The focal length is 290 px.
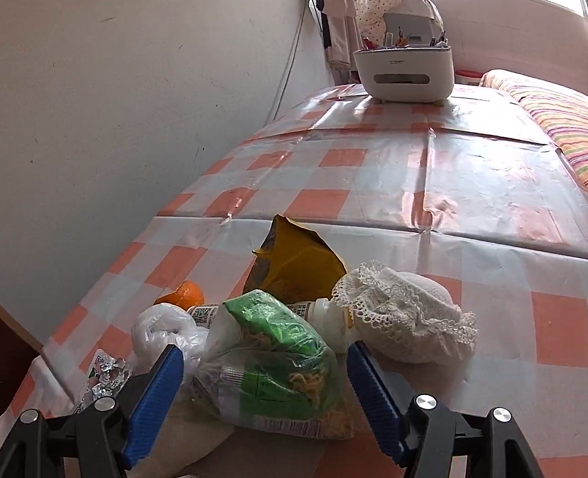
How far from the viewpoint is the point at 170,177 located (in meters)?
0.61

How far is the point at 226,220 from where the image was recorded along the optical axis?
0.31m

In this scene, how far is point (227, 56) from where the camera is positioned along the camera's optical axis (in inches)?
27.60

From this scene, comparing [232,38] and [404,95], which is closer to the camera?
[404,95]

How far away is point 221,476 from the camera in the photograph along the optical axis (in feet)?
0.35

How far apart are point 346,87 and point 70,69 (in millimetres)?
678

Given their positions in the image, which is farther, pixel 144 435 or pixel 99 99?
pixel 99 99

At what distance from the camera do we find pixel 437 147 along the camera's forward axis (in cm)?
33.1

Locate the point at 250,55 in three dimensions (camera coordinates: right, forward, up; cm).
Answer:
(-12.2, 78.3, 60.4)

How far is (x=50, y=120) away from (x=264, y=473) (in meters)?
0.59

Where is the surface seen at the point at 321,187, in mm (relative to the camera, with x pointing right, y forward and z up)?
(31, 314, 58)

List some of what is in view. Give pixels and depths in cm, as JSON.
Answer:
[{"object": "green crumpled plastic wrapper", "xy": [278, 366], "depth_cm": 10.3}]

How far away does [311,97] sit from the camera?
0.73 m

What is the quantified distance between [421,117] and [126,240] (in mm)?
615

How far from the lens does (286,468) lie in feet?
0.36

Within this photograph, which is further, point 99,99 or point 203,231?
point 99,99

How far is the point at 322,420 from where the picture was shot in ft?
0.34
